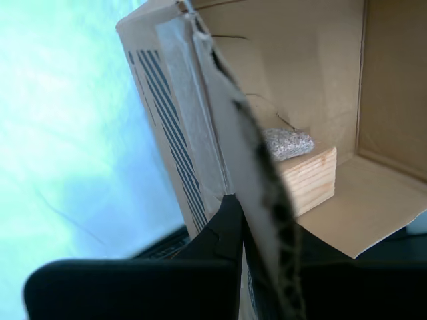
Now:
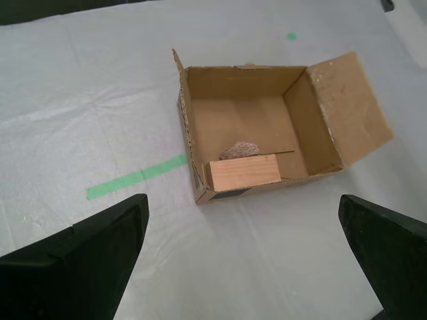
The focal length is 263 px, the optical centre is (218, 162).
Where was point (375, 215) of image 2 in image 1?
on the gripper
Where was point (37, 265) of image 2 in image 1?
on the gripper
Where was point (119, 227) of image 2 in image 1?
on the gripper
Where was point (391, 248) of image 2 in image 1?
on the gripper
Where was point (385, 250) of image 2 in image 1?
on the gripper
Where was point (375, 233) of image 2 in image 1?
on the gripper
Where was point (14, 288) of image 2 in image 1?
on the gripper
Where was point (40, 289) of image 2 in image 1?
on the gripper
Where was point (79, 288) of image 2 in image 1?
on the gripper
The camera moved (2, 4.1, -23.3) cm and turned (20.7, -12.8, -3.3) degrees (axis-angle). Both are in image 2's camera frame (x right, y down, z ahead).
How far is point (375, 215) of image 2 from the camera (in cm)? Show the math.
Same point in image 1: it moves with the camera, so can't triangulate
Estimated depth ≈ 8.4 cm
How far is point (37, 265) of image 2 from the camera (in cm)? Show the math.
Same point in image 1: it moves with the camera, so can't triangulate
Estimated depth ≈ 5.1 cm
